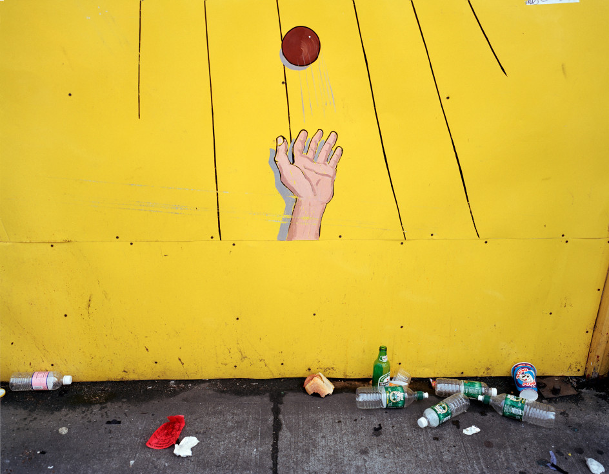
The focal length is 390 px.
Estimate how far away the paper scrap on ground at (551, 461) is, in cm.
195.0
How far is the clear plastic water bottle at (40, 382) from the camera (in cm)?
243.0
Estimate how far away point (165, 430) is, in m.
2.12
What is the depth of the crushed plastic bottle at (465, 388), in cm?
240.0
